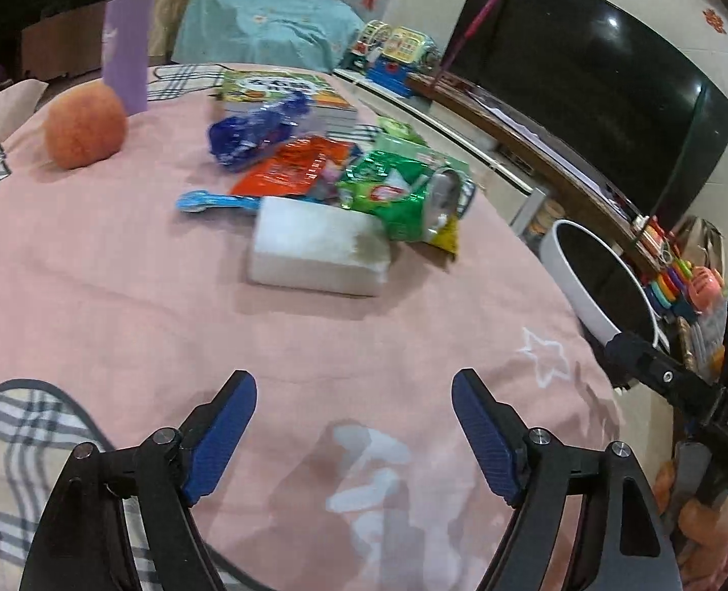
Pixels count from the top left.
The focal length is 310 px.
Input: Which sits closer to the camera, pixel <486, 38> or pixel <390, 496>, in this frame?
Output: Pixel <390, 496>
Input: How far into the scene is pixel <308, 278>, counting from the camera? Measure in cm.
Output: ~17.5 centimeters
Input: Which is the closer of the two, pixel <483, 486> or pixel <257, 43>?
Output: Pixel <483, 486>
